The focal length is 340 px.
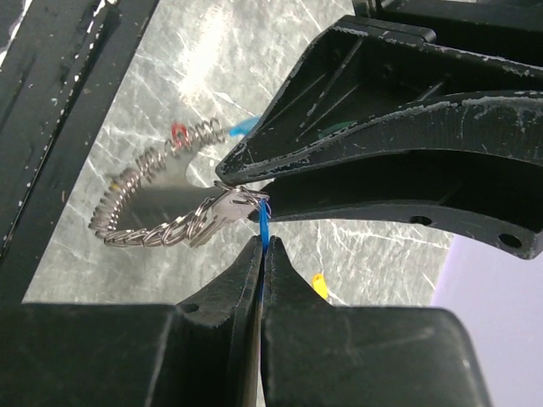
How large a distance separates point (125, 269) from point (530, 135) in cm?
42.0

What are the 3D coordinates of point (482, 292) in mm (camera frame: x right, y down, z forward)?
(420, 177, 671)

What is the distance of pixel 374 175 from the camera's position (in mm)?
147

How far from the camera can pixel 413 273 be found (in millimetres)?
694

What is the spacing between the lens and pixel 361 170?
15.1 cm

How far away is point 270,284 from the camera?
0.305 ft

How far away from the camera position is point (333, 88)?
13.7 cm

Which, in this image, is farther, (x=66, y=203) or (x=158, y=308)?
(x=66, y=203)

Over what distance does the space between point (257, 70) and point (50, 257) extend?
341 mm

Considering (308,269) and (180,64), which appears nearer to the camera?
(180,64)

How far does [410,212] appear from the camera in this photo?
0.458 feet

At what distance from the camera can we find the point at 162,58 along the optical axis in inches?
15.95

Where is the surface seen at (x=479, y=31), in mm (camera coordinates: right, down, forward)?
(67, -56, 108)

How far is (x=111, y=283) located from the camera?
409 mm

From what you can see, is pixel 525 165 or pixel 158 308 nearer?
pixel 158 308

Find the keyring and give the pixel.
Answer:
(166, 230)

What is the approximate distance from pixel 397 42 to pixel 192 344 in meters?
0.117

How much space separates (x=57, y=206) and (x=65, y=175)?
1.39 inches
